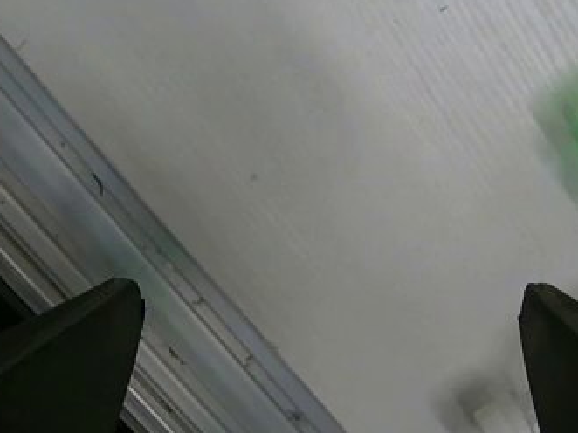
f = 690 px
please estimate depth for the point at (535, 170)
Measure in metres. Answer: Looks like 0.320 m.
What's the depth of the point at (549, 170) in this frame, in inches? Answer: The point at (549, 170) sits about 12.6 in away.
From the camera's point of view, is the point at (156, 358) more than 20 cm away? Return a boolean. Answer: true
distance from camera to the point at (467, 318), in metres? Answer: It's about 0.338 m away.
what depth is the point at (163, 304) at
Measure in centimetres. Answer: Roughly 34.8 cm.
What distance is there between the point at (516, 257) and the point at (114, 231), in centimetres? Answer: Roughly 19.7 cm in a straight line.
